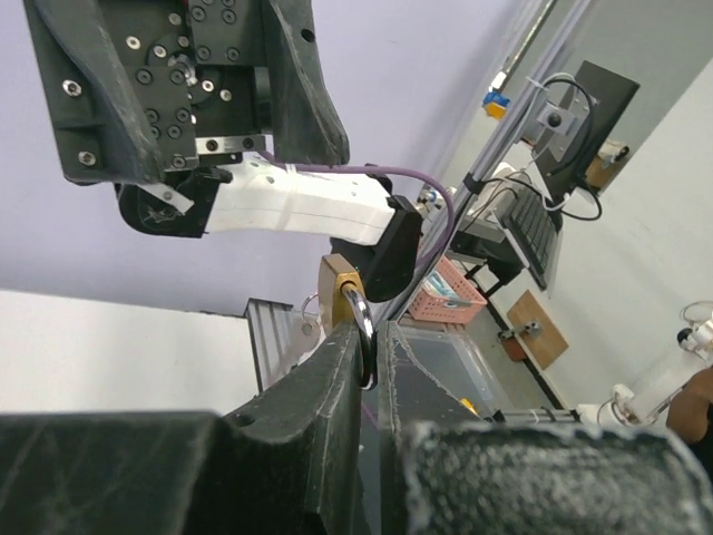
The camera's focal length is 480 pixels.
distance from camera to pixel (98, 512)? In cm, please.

That's 3.1 cm.

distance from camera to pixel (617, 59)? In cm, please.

That's 263.3 cm.

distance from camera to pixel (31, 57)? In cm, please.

That's 63.0 cm.

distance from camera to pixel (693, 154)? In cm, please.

That's 218.4 cm.

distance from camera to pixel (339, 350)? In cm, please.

That's 11.2 cm.

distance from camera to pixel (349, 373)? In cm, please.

That's 10.2 cm.

